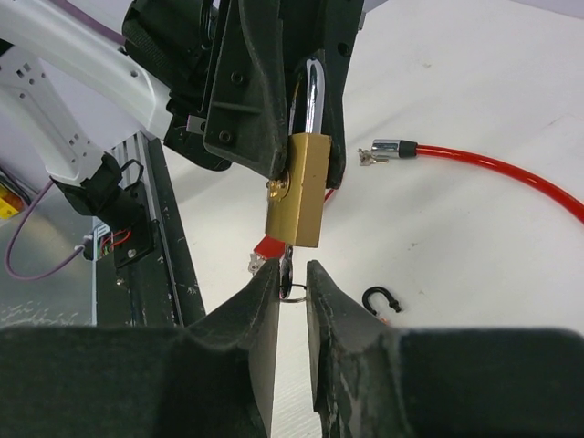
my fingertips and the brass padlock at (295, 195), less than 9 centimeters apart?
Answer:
yes
